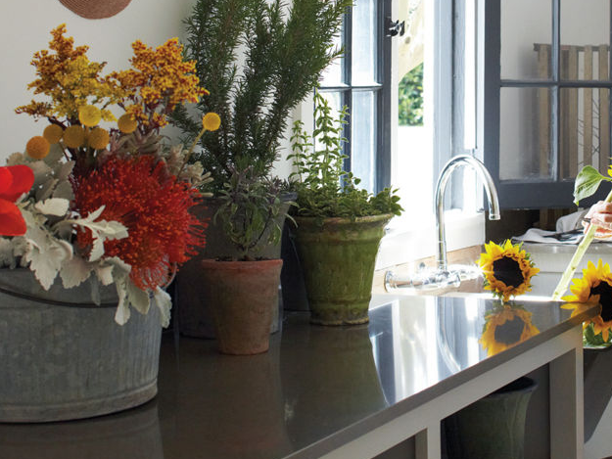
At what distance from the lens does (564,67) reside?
4.02 metres

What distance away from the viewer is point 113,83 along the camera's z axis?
1412mm

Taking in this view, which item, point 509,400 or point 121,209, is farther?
point 509,400

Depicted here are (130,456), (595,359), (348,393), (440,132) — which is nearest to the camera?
(130,456)

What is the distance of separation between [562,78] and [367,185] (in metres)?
1.09

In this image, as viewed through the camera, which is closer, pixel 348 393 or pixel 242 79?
pixel 348 393

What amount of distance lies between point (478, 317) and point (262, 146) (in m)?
0.52

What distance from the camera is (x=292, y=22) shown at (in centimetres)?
202

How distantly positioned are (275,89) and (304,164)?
15 cm

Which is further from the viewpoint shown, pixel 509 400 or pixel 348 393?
pixel 509 400

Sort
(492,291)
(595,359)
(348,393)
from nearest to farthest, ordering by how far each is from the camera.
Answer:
(348,393), (492,291), (595,359)

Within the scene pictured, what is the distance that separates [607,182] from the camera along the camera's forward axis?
14.1 ft

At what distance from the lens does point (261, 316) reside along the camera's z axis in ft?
5.67

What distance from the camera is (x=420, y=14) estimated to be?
21.6 ft

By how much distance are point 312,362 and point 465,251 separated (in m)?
2.26

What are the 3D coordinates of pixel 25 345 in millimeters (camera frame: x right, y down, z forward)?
(-316, 132, 1328)

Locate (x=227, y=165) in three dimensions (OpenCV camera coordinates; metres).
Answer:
(-0.13, -0.11, 1.93)

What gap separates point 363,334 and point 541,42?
2341 millimetres

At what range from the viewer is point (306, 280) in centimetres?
201

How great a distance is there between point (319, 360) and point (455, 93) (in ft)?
8.17

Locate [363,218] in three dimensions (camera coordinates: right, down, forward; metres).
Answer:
(0.10, -0.02, 1.96)

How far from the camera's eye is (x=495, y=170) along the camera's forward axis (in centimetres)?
394

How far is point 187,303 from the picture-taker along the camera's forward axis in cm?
188
